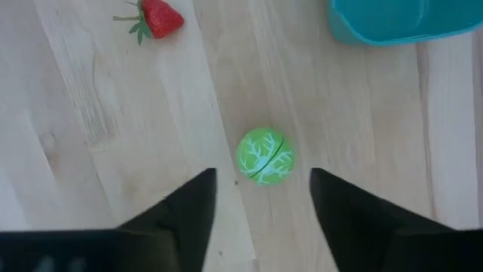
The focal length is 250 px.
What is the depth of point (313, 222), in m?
0.257
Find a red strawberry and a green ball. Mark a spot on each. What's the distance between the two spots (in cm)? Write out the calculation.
Red strawberry: pixel (160, 19), depth ≈ 19.6 cm
Green ball: pixel (266, 154), depth ≈ 20.1 cm
Gap in the image plane ≈ 13.9 cm
Depth gap = 20.1 − 19.6 = 0.5 cm
Distance = √(gap in the image plane² + depth gap²) = √(13.9² + 0.5²) = 13.9 cm
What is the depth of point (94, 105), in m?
0.237
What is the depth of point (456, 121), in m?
0.230
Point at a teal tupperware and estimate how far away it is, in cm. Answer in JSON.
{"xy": [381, 23], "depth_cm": 21.3}
